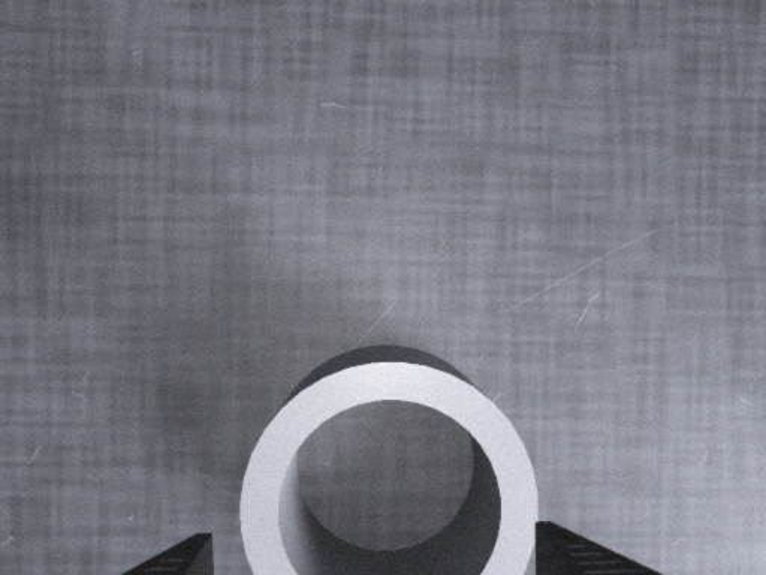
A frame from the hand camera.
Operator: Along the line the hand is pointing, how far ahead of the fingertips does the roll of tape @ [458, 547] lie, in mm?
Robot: 77 mm
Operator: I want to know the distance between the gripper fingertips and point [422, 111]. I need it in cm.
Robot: 17.3 cm
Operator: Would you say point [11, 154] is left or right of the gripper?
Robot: left
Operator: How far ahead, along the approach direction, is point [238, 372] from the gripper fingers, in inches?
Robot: 4.0 in
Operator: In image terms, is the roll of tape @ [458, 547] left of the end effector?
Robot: nope
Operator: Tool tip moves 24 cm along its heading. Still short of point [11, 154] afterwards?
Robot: nope
